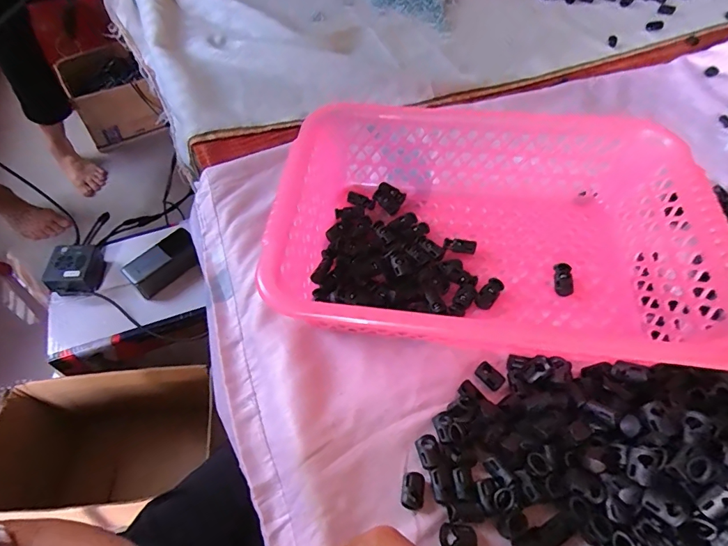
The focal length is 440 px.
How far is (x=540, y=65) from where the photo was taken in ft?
1.841

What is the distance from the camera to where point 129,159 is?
1184 mm

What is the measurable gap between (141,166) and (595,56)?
1112 mm

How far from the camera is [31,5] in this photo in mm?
987

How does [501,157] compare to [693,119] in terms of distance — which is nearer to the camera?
[501,157]

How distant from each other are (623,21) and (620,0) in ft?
0.203

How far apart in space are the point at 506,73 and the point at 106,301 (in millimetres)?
710

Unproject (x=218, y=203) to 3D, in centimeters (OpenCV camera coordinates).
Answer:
(-14.3, -6.7, 41.2)

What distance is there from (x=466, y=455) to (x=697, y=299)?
18.6cm

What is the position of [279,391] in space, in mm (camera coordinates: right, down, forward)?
(-61, 84, 304)

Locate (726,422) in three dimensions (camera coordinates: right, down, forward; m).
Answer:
(0.223, 0.093, 0.290)

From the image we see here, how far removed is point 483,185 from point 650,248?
141 millimetres

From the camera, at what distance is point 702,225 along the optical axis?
0.322 metres

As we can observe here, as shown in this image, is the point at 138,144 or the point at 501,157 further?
the point at 138,144

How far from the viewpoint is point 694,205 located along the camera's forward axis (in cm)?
33.2

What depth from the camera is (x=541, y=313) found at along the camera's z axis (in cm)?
36.1

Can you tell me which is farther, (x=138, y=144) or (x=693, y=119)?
(x=138, y=144)

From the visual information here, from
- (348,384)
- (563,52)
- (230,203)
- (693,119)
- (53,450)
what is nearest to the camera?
(348,384)

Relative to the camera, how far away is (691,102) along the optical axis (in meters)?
0.527

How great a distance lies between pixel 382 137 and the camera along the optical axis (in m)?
0.397

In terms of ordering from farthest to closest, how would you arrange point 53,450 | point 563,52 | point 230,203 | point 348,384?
point 53,450, point 563,52, point 230,203, point 348,384

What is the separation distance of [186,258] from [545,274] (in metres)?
0.564

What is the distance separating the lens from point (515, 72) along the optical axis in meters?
0.553
